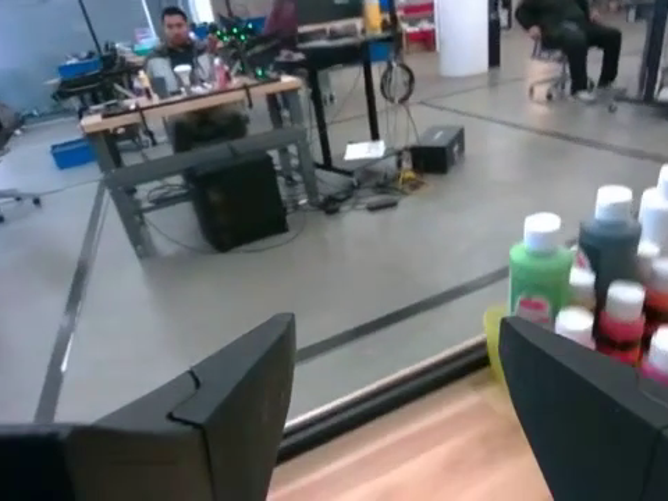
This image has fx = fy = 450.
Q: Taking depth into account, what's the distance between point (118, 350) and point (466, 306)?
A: 1.57 metres
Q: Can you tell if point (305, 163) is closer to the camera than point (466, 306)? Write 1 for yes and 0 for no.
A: 0
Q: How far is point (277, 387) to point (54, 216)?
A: 4.35 metres
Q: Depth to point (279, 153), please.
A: 2.96 metres
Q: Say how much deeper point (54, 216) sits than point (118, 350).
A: 1.68 metres
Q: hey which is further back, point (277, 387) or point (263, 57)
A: point (263, 57)
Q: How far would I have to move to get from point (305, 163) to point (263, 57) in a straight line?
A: 0.68 metres
